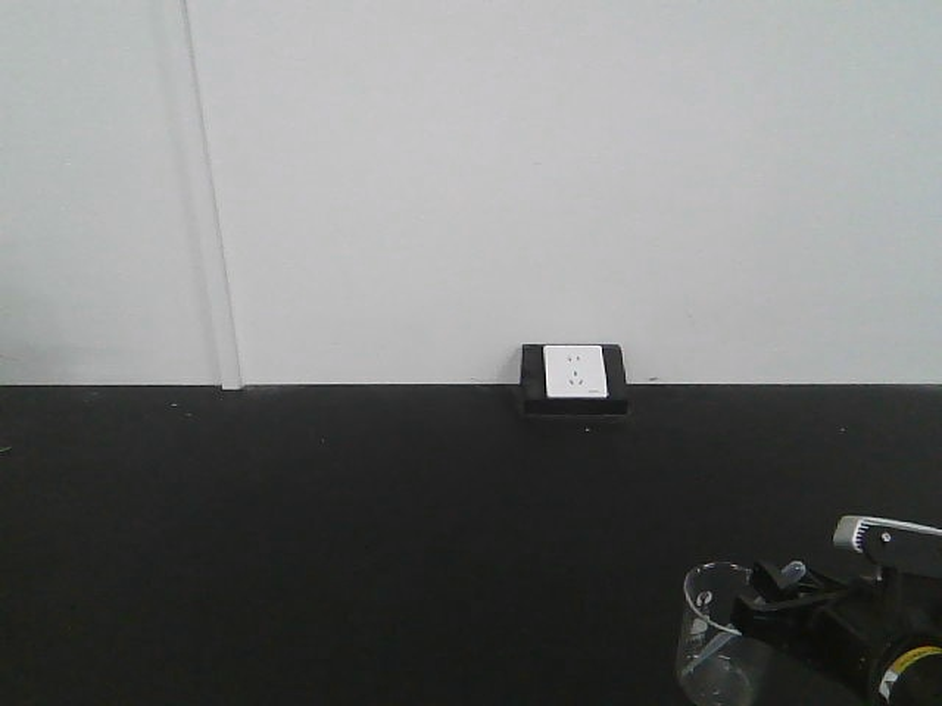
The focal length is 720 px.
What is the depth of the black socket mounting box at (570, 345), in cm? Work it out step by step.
Actual size ≈ 14.3 cm
Opposite edges: (521, 346), (618, 344)
Size in the image = √((618 - 521)² + (346 - 344)²) = 97 px
Distance = focal length · actual size / size in the image = 720 · 14.3 / 97 = 106.1 cm
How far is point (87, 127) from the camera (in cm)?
94.0
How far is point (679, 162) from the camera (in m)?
0.972
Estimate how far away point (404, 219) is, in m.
0.999
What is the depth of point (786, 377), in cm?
111.5
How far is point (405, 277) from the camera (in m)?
1.034
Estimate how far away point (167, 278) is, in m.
1.041
